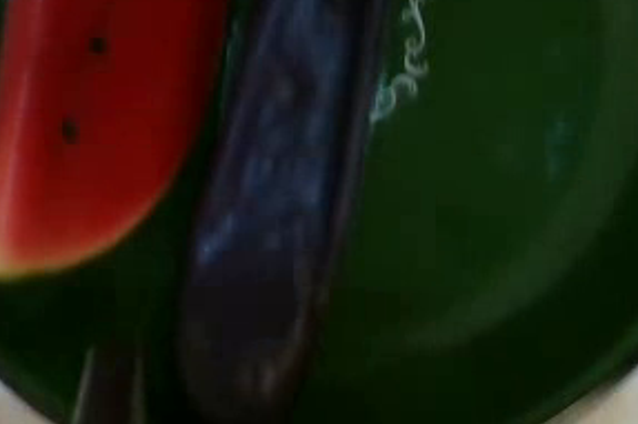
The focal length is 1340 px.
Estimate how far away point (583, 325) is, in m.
0.32
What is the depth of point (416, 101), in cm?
34.6
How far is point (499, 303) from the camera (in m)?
0.33
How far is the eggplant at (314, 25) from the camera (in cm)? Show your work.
True size ≈ 3.1 cm
Edge pixels: (253, 11), (381, 40)
Size in pixels = √((381 − 253)² + (40 − 11)²) = 131 px
Depth = focal length × true size ÷ size in pixels = 1340 × 3.1 ÷ 131 = 31.7 cm
